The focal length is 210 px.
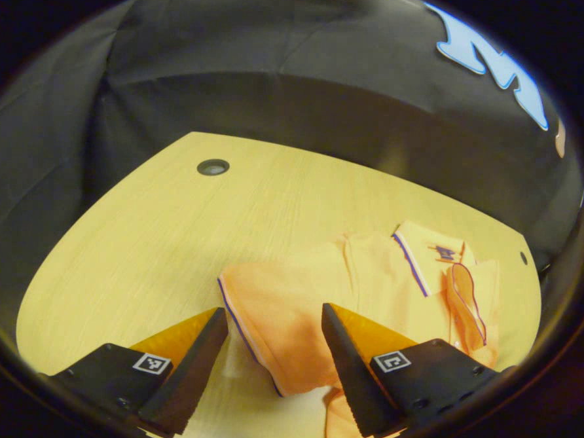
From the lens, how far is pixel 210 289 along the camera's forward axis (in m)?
0.181

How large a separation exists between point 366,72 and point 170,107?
0.463 meters

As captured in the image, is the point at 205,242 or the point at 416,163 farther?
the point at 416,163

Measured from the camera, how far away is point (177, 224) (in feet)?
0.761

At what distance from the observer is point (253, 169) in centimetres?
35.3

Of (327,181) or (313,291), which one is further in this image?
(327,181)

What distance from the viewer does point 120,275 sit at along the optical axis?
0.161 meters

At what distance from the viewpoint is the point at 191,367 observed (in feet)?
0.213

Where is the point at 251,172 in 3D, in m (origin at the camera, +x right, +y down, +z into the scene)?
(-0.069, -0.090, 0.343)

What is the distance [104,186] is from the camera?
0.570m

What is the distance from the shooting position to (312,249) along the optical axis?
0.799 feet

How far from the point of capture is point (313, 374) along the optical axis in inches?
5.12

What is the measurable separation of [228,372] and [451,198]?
608 millimetres

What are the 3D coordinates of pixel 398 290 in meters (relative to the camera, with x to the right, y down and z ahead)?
(0.129, 0.095, 0.214)

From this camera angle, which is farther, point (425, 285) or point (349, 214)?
point (349, 214)

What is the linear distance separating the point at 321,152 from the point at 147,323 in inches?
18.00

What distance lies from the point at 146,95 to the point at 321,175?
0.526 meters

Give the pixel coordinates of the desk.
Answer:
(150, 242)
